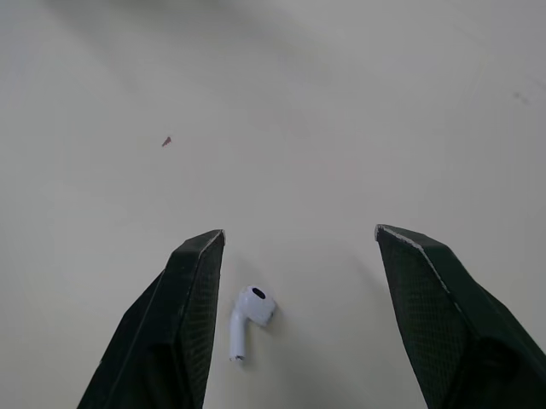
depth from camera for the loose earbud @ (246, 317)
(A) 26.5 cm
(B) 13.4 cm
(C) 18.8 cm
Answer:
(B) 13.4 cm
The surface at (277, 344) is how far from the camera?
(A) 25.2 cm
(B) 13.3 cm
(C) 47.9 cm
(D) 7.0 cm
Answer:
(B) 13.3 cm
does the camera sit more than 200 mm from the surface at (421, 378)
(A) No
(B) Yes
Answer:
(A) No
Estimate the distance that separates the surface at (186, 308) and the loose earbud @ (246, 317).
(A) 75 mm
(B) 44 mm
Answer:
(A) 75 mm
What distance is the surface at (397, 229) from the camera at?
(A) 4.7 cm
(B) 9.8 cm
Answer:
(B) 9.8 cm
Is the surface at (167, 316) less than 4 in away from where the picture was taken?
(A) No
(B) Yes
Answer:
(B) Yes
